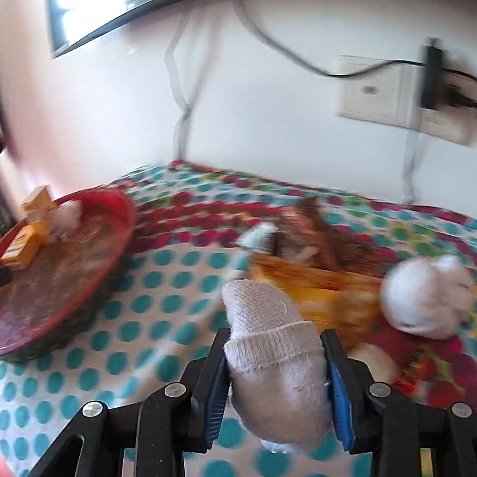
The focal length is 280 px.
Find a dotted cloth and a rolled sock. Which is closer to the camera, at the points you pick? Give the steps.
Dotted cloth: at (167, 311), depth ≈ 26.3 cm
Rolled sock: at (277, 366), depth ≈ 9.3 cm
Comparison: 9.3 < 26.3
Closer to the camera: rolled sock
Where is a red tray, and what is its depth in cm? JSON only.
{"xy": [119, 229], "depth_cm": 36.8}
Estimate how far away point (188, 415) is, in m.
0.071
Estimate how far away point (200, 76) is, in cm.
36.6
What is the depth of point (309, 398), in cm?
8.7
